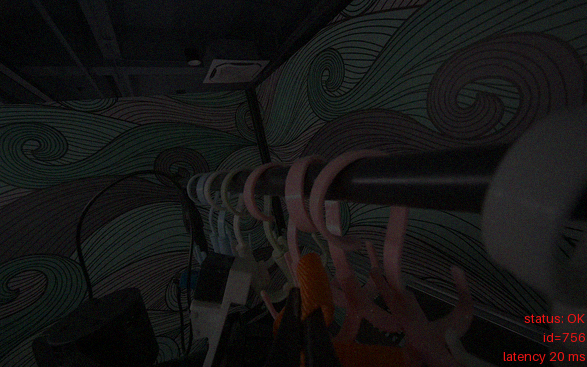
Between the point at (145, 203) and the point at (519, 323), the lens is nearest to the point at (519, 323).
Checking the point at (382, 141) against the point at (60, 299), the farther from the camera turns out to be the point at (60, 299).
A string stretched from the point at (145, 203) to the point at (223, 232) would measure 57 centimeters.
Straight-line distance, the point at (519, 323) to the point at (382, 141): 35 centimeters.
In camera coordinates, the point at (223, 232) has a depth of 24 centimeters.
